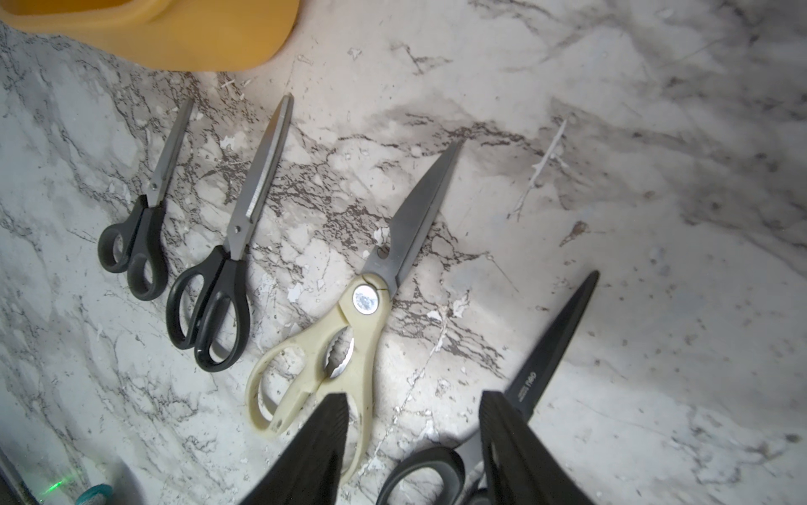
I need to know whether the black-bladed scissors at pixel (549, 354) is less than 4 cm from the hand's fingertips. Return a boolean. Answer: false
